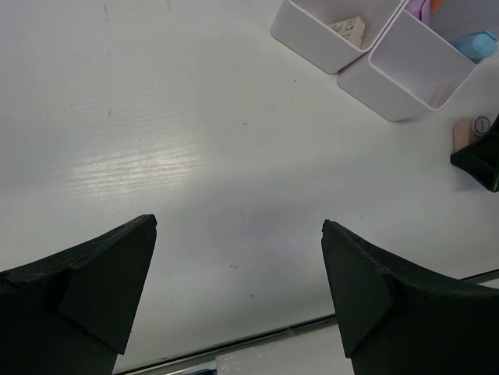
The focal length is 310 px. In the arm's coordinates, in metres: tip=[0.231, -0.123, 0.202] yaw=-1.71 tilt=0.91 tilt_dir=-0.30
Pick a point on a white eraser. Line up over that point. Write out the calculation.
White eraser: pixel (351, 29)
Going straight down, the gripper lands at: (210, 207)
Error right in the image: about 0.134 m
Error up in the image: about 0.180 m
Image right, in the arm's axes = (cos(yaw), sin(yaw)) = (cos(-1.71), sin(-1.71)) = (-0.139, -0.990)
Image up, in the arm's axes = (-sin(yaw), cos(yaw)) = (0.990, -0.139)
Move = error right * image right + error up * image up = 0.134 * (-0.139, -0.990) + 0.180 * (0.990, -0.139) = (0.160, -0.158) m
Target = tip + move = (0.231, -0.123) + (0.160, -0.158) = (0.391, -0.281) m
Length of the move = sqrt(0.160^2 + (-0.158)^2) = 0.225 m
Lined up before the move (within 0.02 m)? 0.225 >= 0.02, so no
